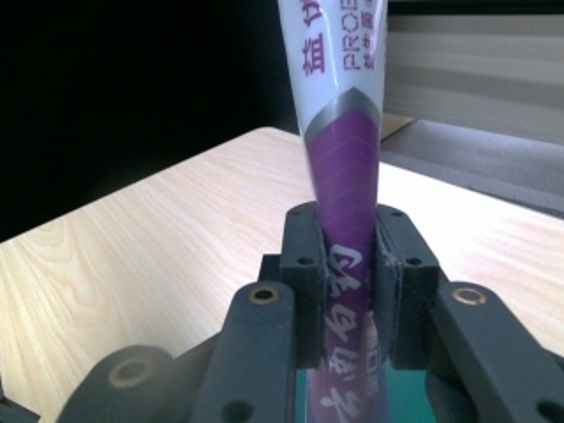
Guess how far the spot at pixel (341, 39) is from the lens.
Around 7.4 centimetres.

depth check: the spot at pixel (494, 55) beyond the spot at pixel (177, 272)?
yes

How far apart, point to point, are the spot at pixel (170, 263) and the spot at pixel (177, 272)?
They're about 1.8 centimetres apart.

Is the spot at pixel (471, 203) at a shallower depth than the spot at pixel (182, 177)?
yes

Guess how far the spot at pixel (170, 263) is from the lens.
The camera is 38.8 centimetres from the spot at pixel (170, 263).

